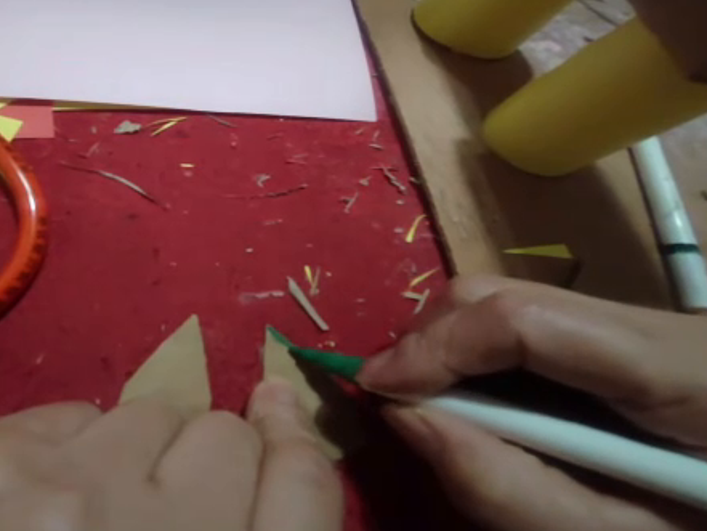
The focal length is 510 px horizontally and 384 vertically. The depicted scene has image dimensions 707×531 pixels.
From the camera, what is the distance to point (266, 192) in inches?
6.89

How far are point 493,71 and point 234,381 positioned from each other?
0.21 metres

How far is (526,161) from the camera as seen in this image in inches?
8.39

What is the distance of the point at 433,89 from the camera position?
21.7 centimetres

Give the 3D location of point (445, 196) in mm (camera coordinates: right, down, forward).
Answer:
(33, -34, 198)

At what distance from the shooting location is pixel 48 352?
133 mm

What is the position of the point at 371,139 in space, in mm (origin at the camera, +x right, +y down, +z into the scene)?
(8, -66, 203)

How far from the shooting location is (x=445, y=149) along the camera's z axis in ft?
0.67

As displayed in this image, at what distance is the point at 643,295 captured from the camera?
0.22 metres

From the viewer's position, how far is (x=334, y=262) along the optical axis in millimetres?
178

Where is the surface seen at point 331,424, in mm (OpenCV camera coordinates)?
(-8, 56, 160)

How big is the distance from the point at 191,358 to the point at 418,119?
0.479 feet

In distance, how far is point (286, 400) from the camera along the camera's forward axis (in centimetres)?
14.8

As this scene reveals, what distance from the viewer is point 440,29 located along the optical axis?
224 mm
